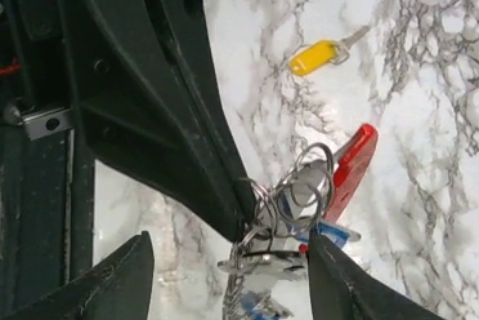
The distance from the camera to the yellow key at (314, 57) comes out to 49 cm.
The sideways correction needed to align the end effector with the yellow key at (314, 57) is 7 cm right.
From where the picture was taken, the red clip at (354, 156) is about 20 cm away.
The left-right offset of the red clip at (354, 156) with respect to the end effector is 5 cm right.
